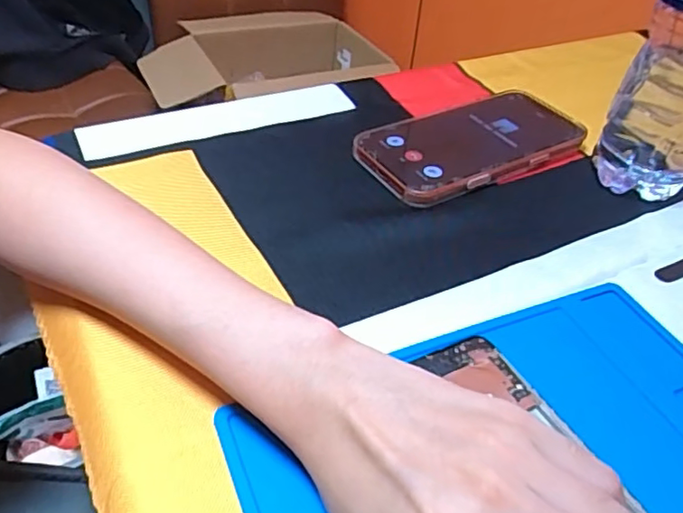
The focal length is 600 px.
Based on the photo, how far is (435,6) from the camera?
1.622 meters

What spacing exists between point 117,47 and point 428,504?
1232mm

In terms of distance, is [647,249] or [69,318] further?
[647,249]

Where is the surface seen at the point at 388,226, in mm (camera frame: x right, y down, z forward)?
(28, -18, 364)

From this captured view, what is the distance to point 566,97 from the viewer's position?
543mm

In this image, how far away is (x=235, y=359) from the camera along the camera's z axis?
0.232 metres

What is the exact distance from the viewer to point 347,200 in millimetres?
382

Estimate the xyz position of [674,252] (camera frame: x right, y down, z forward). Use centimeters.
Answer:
(20.1, -0.2, 36.1)

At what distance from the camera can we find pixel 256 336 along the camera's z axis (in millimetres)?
235

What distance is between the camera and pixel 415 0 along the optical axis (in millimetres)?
1605

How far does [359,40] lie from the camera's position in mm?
1102

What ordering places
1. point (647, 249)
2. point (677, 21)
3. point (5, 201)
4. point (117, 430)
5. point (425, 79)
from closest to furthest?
point (117, 430), point (5, 201), point (677, 21), point (647, 249), point (425, 79)

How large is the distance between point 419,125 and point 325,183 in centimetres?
9.0

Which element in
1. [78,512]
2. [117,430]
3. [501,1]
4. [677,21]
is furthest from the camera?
[501,1]

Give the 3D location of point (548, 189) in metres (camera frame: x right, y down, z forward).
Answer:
(0.140, -0.046, 0.404)

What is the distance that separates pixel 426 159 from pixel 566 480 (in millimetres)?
256

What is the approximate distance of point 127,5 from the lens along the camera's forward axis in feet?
4.315

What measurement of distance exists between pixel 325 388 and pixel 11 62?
112.1cm

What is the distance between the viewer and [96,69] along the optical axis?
1.152 metres

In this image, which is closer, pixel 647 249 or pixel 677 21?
pixel 677 21

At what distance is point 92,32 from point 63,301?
3.578 ft

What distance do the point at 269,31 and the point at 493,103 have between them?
71.3 cm

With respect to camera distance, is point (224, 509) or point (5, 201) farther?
point (5, 201)
